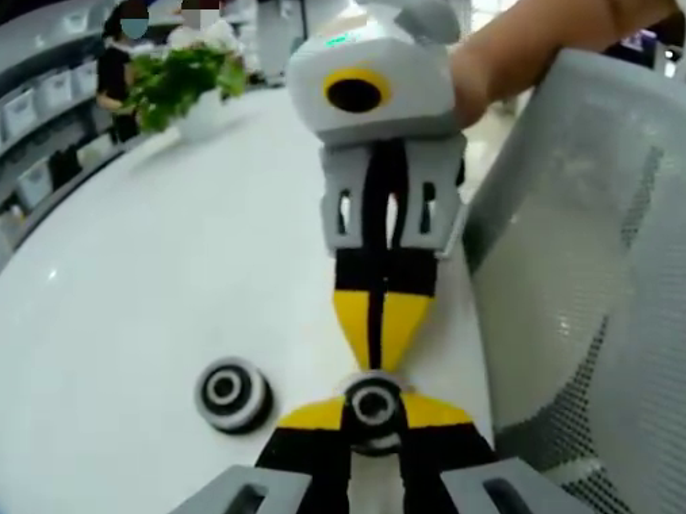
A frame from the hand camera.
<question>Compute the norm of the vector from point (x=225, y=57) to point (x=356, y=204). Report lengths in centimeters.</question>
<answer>My estimate is 73.9 cm.</answer>
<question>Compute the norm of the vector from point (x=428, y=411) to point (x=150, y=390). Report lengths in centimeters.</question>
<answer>My estimate is 17.7 cm.</answer>
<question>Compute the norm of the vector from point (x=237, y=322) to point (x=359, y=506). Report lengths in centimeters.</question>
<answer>My estimate is 14.1 cm.</answer>
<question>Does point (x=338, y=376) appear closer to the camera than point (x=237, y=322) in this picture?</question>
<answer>Yes.</answer>
